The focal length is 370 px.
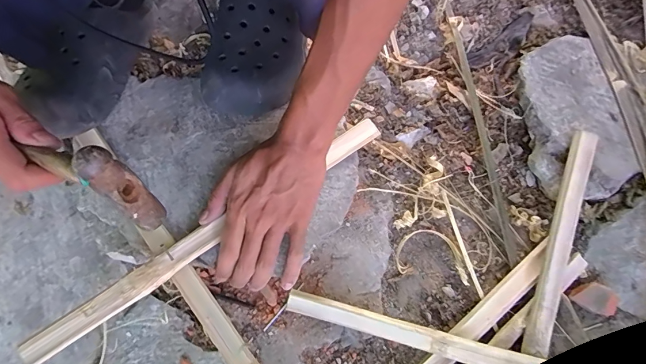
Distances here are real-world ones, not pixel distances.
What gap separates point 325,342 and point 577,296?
29.8 cm

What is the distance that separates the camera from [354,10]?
0.282m

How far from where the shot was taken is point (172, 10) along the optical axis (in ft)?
1.846

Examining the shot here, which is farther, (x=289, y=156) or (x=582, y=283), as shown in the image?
(x=582, y=283)

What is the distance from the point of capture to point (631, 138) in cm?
46.5

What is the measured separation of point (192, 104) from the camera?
1.515ft

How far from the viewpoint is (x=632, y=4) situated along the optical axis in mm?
529

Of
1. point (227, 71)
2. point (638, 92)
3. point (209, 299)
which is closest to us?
point (209, 299)

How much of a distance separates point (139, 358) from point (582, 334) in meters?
0.502

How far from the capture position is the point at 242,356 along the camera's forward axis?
13.54 inches

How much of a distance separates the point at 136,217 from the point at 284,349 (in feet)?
0.801

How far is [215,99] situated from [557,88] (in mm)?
426

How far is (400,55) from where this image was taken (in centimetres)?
52.8

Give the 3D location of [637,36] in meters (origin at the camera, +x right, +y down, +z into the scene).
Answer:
(0.432, -0.200, 0.514)

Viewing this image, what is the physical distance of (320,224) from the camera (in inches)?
15.86

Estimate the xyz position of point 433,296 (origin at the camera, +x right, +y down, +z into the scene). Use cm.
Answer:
(13.1, 13.6, 44.5)

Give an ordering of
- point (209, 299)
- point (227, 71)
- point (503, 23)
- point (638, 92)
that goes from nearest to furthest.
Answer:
point (209, 299) < point (227, 71) < point (638, 92) < point (503, 23)

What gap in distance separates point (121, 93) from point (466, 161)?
442 millimetres

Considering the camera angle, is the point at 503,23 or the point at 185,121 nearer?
the point at 185,121

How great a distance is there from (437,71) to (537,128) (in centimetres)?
15.1

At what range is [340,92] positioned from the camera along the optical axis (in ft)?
1.112

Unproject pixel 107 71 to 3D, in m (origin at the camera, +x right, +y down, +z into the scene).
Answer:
(-0.251, -0.129, 0.436)

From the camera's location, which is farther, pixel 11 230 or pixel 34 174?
pixel 11 230
